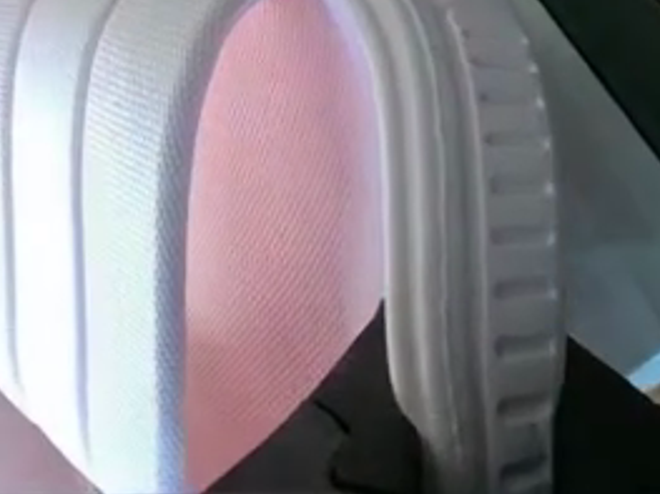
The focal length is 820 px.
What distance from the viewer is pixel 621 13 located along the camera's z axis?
96 mm

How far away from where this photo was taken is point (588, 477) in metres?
0.063

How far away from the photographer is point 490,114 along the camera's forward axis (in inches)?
3.08

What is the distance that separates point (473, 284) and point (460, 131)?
0.58 inches

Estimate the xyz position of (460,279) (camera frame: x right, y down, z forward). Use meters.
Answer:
(0.012, 0.003, 0.073)

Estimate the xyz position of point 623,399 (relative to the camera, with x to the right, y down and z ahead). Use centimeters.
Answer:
(2.7, 1.4, 7.4)

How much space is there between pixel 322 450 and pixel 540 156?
0.036 metres

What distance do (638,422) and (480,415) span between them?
0.014 m

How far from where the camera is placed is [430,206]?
7.4 centimetres

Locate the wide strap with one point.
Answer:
(141, 119)

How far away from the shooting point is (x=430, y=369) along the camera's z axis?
73 mm

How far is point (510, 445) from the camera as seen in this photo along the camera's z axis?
0.072 meters

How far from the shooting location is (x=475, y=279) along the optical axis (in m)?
0.075

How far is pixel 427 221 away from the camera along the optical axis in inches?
2.89

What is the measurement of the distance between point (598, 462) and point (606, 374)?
0.062 ft
